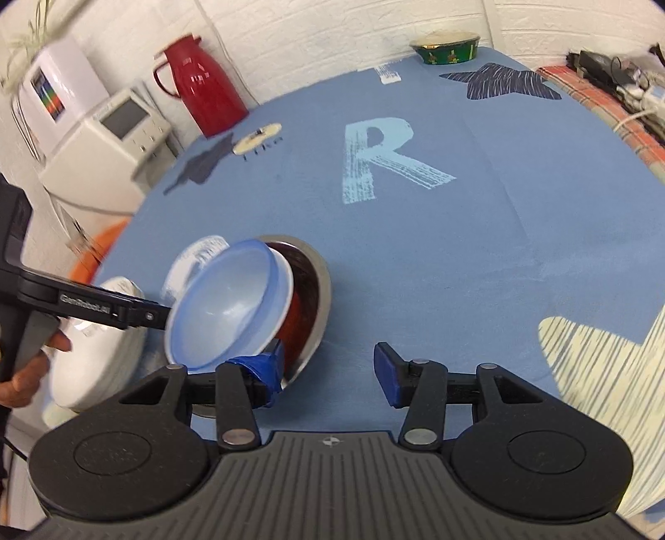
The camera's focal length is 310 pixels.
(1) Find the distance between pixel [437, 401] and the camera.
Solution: 70 millimetres.
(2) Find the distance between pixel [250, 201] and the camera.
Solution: 394 millimetres.
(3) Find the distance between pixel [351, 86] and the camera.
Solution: 586 millimetres.
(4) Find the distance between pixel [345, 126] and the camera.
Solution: 442 millimetres.
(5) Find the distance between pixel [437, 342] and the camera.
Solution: 188 millimetres.
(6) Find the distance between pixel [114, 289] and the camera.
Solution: 329 millimetres.
